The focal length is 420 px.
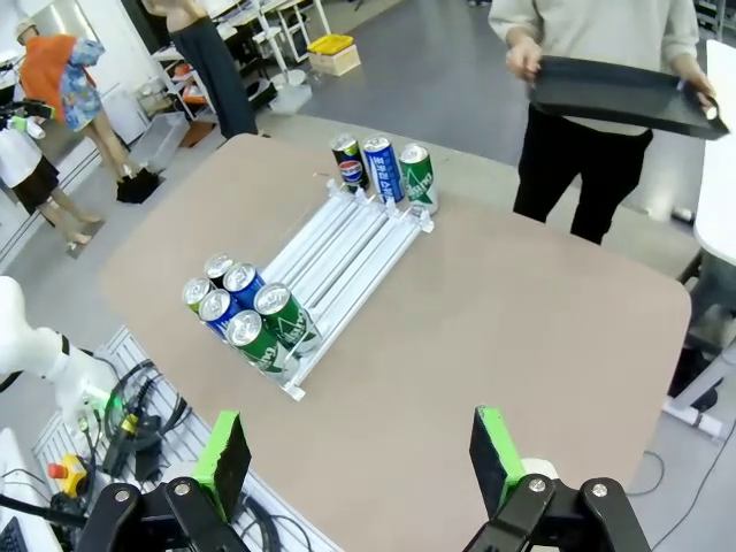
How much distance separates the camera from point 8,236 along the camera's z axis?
3050mm

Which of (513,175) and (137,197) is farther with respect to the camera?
(137,197)

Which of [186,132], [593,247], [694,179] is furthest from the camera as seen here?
[186,132]

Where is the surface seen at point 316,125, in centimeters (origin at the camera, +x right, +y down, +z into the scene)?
(-34.8, -107.8, 266.1)

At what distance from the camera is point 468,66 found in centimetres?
269.3

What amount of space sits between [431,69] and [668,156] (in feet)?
5.795

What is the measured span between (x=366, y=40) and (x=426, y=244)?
3427 mm

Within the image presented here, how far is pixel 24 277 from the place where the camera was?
9.370ft

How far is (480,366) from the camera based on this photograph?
0.567 m

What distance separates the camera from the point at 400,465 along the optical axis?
0.518m

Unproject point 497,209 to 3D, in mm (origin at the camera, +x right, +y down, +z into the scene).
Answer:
(230, -137, 716)

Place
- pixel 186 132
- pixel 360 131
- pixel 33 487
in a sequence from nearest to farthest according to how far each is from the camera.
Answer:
1. pixel 33 487
2. pixel 360 131
3. pixel 186 132

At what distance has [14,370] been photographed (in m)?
0.610

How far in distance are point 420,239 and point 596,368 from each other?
363mm

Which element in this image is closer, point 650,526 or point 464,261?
point 464,261

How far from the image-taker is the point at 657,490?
41.84 inches

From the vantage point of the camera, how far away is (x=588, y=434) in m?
0.471

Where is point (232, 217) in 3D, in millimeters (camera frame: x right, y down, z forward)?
(-306, -154, 902)

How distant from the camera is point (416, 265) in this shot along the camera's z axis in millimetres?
694

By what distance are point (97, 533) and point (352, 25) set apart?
452.5cm

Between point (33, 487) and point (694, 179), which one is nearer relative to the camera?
point (33, 487)

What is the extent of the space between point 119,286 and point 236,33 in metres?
2.501

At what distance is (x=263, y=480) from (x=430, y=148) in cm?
204.3
